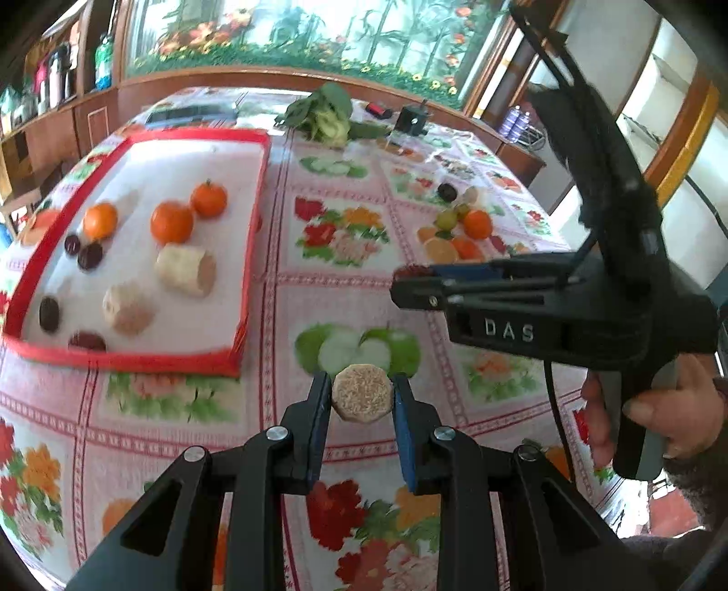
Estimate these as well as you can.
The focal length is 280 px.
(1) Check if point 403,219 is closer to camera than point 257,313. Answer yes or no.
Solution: No.
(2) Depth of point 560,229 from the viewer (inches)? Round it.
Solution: 47 in.
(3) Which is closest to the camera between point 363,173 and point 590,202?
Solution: Point 590,202.
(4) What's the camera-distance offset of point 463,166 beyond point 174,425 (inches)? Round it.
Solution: 14 in.
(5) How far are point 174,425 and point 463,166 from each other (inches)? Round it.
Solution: 23 in.
